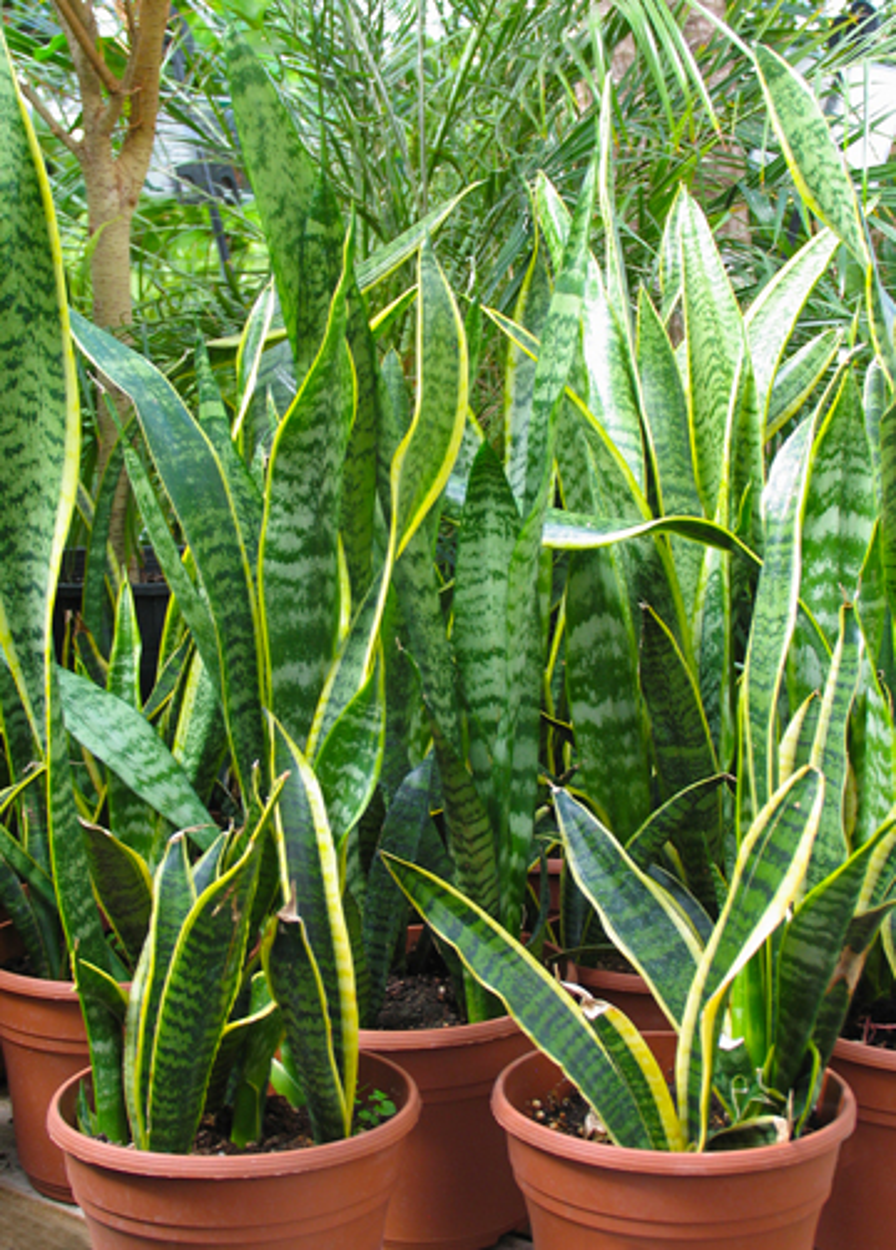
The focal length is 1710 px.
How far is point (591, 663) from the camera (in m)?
1.226
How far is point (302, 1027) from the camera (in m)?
0.979
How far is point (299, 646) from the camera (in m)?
1.081
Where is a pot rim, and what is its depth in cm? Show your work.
Location: (232, 1164)
Opposite edges: (63, 1149), (416, 1119)
Apparent size = √((416 - 63)² + (1149 - 1119)²) = 354 px
Actual size ≈ 20.3 cm
Depth = focal length × actual size / apparent size = 1710 × 20.3 / 354 = 98.1 cm
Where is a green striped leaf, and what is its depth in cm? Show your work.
Location: (304, 526)
Opposite edges: (289, 735), (349, 232)
Apparent size = √((349 - 289)² + (735 - 232)²) = 507 px
Actual size ≈ 31.5 cm
Depth = focal length × actual size / apparent size = 1710 × 31.5 / 507 = 106.2 cm
